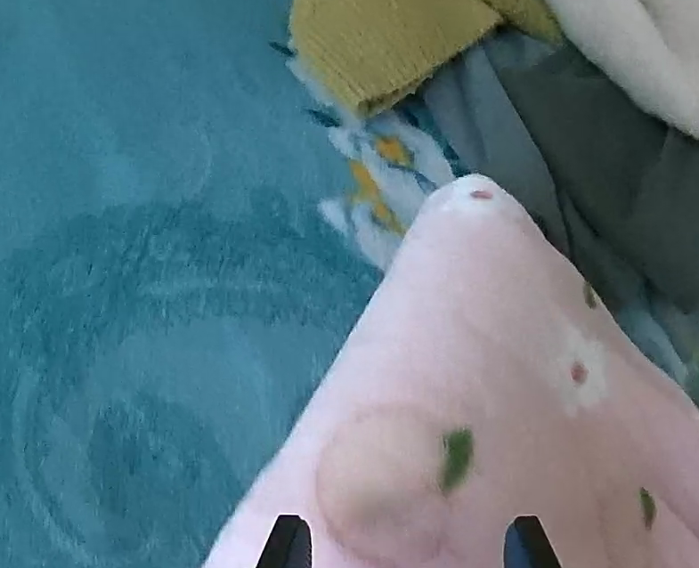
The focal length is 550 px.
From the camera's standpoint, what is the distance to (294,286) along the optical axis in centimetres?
22.8

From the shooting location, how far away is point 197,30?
0.261 metres

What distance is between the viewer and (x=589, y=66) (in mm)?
295

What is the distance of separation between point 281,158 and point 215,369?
4.17 inches

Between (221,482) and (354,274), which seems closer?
(221,482)

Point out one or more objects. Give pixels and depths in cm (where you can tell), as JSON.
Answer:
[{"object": "mustard knit", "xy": [398, 20], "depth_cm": 28.2}, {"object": "folded pink fleece garment", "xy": [478, 491]}, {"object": "dark grey garment", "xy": [638, 198], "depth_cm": 27.0}]

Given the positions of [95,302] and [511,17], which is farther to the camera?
[511,17]

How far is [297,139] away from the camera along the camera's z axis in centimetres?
26.1

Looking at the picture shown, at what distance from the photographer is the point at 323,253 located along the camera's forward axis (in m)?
0.241

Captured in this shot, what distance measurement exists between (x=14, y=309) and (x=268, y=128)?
0.141 m

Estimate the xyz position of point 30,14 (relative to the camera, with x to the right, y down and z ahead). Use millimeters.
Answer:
(-158, -141, 217)

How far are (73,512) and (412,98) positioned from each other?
0.888 feet

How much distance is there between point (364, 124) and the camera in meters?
0.288

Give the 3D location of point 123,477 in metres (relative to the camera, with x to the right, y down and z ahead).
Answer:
(-0.078, 0.062, 0.167)

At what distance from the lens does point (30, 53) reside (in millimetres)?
210

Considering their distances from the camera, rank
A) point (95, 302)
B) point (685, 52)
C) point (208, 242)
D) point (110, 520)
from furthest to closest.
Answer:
point (685, 52)
point (208, 242)
point (95, 302)
point (110, 520)

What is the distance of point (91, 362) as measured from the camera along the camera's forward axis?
0.178 metres

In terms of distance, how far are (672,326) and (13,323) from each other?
1.355 feet
